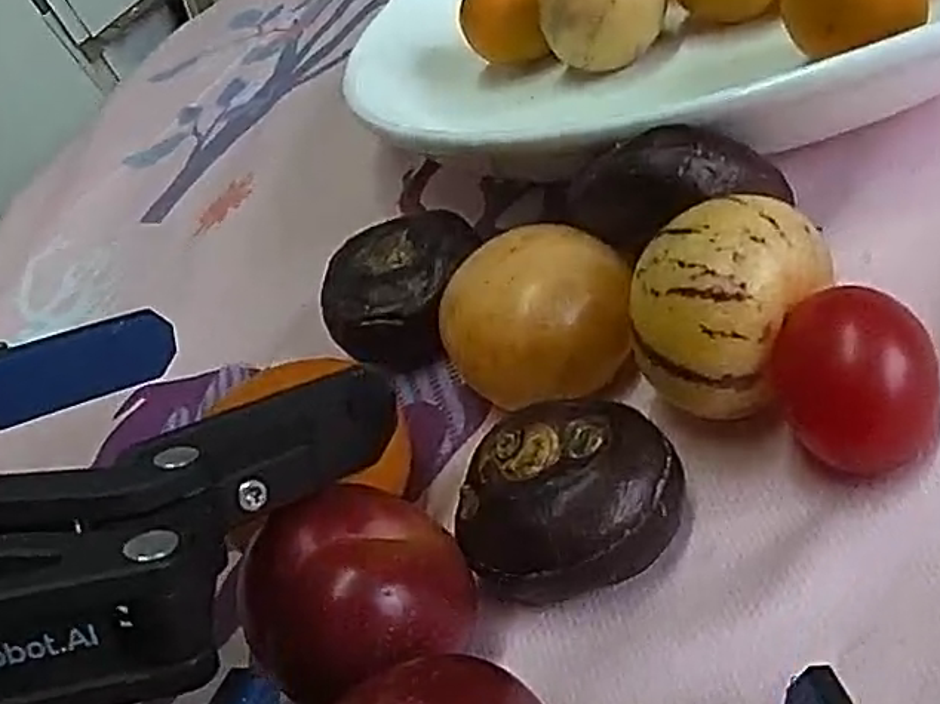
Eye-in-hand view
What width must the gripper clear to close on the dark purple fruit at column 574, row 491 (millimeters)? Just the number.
40

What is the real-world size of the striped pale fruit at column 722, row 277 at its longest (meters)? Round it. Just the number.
0.04

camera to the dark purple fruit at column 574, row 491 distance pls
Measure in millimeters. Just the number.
149

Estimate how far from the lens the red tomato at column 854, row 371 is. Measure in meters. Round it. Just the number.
0.14

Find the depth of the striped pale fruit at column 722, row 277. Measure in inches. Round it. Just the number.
6

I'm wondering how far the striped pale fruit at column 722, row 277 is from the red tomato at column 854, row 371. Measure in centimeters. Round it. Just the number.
3

